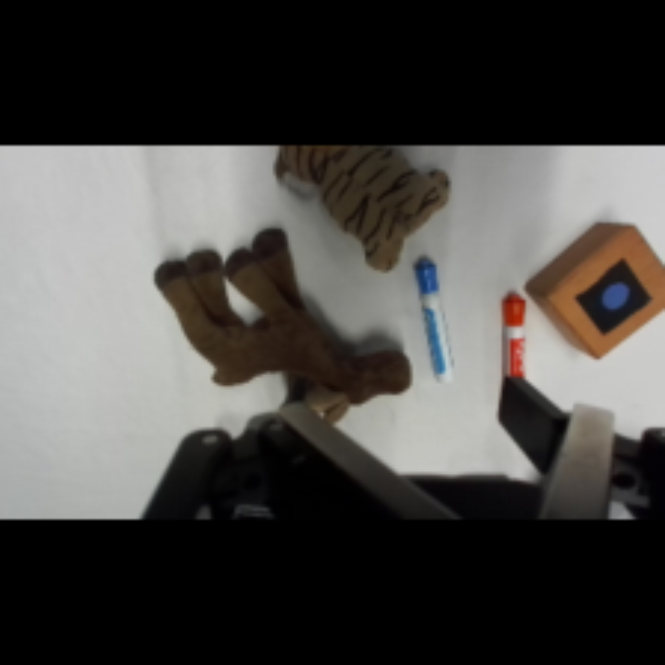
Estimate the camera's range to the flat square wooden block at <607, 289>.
About 302 mm

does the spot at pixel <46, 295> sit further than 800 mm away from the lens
Nope

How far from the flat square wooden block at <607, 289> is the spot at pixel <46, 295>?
About 505 mm

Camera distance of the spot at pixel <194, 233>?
About 324 mm

